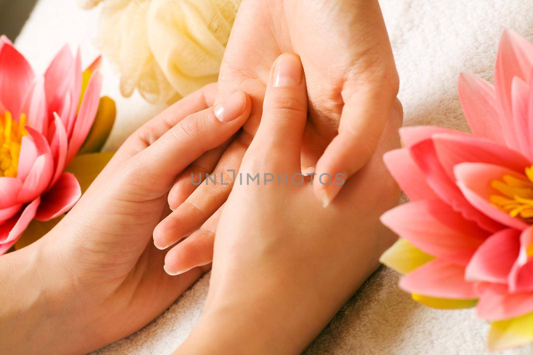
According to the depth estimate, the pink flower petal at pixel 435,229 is 32.7 cm from the camera.
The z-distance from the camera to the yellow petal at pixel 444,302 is 32.9 cm.
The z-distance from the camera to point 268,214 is 42.8 cm.
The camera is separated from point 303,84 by 48.5 cm.
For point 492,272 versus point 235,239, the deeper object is point 235,239.
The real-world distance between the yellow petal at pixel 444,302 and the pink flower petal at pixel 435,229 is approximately 3.4 cm.
